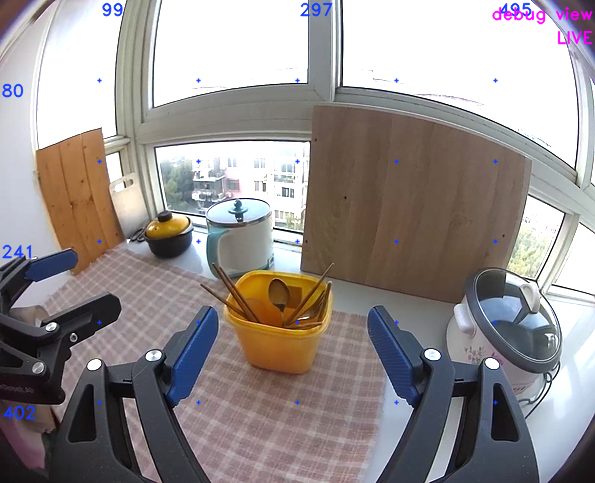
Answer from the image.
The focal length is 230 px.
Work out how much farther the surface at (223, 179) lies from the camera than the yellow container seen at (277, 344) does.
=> Around 43.3 cm, I think.
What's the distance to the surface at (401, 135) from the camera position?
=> Maybe 39.5 cm.
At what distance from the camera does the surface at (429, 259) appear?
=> Its depth is about 46.7 cm.
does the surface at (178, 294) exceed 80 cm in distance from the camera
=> no
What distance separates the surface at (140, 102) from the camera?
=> Looks like 56.9 cm.
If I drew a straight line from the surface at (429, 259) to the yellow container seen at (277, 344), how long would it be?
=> That's roughly 39.6 cm.
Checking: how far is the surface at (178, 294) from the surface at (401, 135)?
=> About 61.9 cm, straight-line.
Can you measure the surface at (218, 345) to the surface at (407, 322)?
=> My estimate is 39.5 cm.
